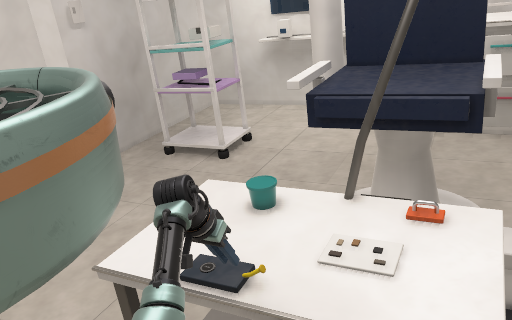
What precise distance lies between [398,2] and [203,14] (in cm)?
167.7

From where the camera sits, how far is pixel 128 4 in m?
4.262

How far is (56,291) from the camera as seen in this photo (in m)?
2.289

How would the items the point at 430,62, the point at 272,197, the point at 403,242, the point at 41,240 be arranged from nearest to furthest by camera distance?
1. the point at 41,240
2. the point at 403,242
3. the point at 272,197
4. the point at 430,62

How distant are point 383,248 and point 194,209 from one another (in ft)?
1.767

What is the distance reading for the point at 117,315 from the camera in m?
2.054

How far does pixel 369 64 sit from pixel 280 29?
96.40 inches

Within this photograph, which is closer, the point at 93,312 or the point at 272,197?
the point at 272,197

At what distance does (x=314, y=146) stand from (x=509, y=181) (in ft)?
5.030

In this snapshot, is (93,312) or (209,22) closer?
(93,312)

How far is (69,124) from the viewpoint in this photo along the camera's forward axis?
0.622ft

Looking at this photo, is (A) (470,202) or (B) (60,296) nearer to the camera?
(B) (60,296)

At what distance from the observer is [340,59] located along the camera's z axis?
272.1cm

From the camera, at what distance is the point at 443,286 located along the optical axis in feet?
3.021

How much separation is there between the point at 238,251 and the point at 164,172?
2643 millimetres

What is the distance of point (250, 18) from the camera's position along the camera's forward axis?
16.500 ft

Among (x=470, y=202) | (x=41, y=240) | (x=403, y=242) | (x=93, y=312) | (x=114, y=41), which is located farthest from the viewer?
(x=114, y=41)

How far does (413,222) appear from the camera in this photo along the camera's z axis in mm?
1165

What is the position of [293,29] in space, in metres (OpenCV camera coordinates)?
(0.418, -1.454, 4.848)

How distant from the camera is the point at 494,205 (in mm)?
2557

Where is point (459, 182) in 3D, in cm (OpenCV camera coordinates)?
(134.5, 14.9, 287.5)

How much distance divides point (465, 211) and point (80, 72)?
3.796 ft

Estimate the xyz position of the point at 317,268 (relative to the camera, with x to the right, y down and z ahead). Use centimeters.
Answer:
(14.6, 25.7, 103.0)
